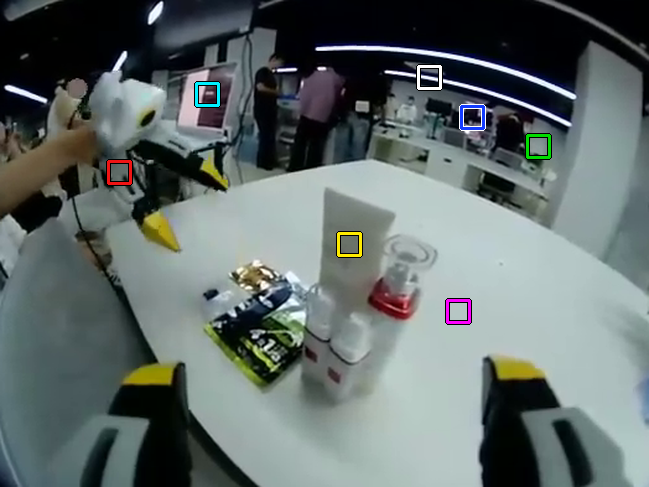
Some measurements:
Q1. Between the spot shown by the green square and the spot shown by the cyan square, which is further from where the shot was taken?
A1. The spot shown by the green square.

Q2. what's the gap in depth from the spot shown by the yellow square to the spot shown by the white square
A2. 145.6 inches.

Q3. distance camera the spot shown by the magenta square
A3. 14.0 inches.

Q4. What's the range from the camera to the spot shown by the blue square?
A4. 142.4 inches.

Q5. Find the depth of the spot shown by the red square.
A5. 7.9 inches.

